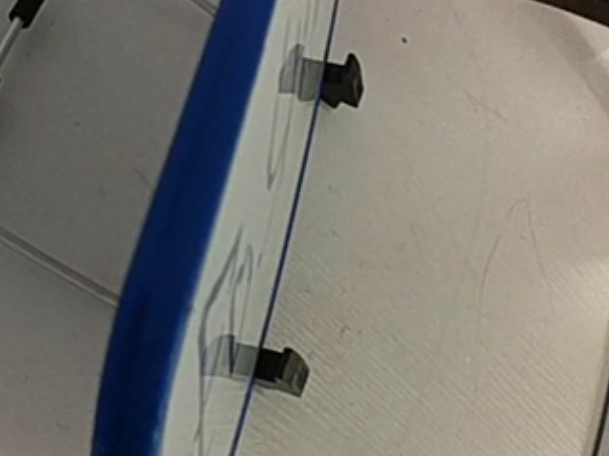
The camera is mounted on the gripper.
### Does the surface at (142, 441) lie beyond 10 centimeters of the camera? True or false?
false

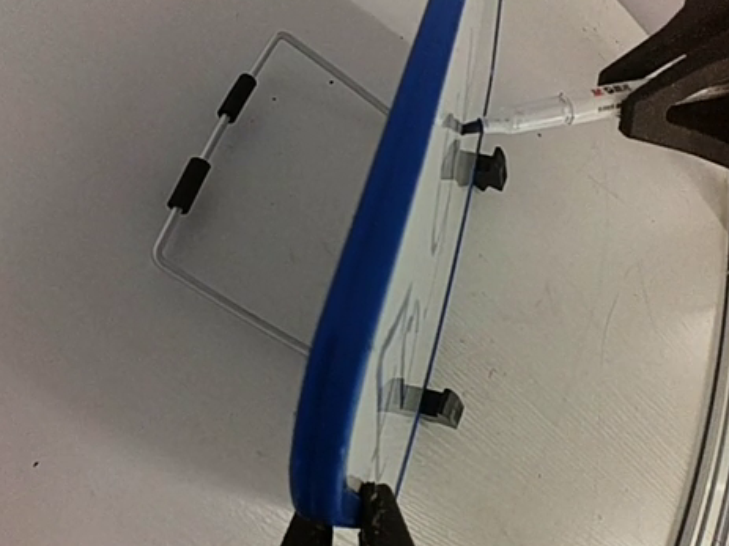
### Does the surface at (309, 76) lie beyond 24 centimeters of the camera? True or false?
true

